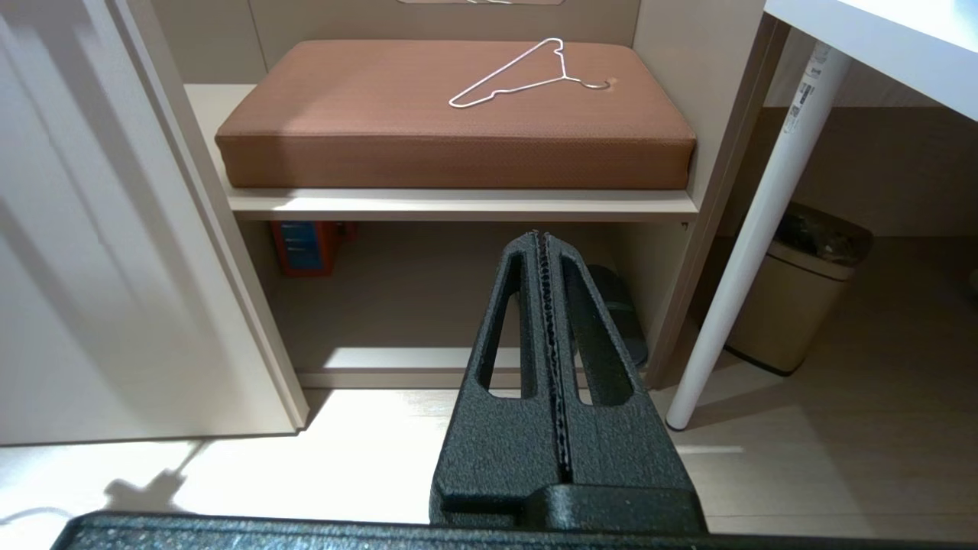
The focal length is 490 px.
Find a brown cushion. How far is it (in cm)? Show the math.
Location: (344, 123)
Edges: (232, 113), (681, 115)
Span in pixels = √((681 - 232)² + (115 - 113)²) = 449 px
Real span ≈ 65.8 cm
Depth = focal length × real span / span in pixels = 490 × 65.8 / 449 = 71.8 cm
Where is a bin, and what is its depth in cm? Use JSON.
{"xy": [820, 245], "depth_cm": 81.8}
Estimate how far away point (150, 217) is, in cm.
58.8
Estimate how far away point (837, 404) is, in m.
0.931
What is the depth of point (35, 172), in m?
0.544
